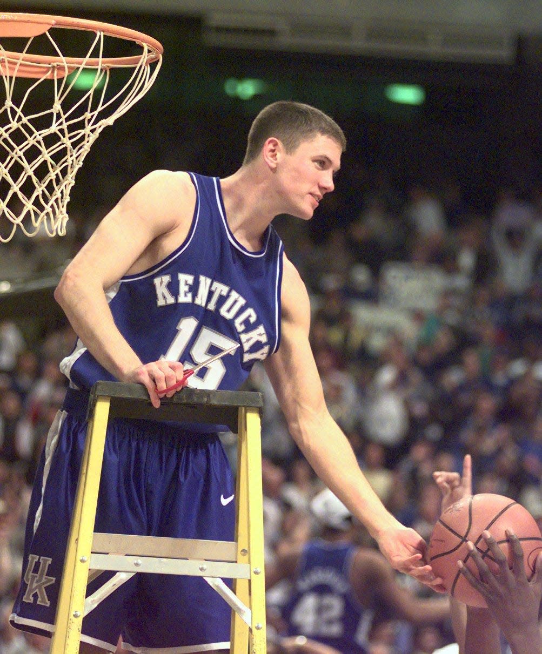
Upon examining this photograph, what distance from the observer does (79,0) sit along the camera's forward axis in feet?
84.0

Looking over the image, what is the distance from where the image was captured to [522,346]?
24687mm

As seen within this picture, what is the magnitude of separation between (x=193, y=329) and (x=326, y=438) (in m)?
0.75

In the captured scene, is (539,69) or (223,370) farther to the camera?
(539,69)

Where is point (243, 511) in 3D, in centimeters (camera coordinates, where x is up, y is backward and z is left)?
(-55, -635, 8)

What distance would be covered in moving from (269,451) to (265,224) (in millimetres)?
13833

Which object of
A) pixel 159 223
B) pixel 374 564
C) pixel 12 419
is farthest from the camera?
pixel 12 419

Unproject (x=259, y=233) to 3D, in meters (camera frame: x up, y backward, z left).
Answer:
(0.32, -7.33, 0.04)

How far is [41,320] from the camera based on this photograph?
2414 cm

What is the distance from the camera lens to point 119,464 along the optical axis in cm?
695

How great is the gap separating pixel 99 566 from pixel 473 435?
15.9 metres

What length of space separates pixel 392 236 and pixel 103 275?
22.0 m

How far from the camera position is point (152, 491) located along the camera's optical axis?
6.99 meters

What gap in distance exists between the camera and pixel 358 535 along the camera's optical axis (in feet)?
48.8

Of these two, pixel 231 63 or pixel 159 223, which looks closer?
pixel 159 223

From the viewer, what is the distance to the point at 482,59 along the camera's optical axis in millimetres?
28734

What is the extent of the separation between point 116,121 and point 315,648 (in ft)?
58.1

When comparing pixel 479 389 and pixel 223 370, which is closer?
pixel 223 370

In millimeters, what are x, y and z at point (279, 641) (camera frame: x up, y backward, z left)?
(-1864, -12602, -48)

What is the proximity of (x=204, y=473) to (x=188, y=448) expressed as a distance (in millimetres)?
100

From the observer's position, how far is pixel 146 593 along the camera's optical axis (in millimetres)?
7078

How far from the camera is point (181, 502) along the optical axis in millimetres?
6988

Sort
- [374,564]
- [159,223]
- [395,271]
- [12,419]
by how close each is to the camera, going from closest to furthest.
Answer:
[159,223], [374,564], [12,419], [395,271]
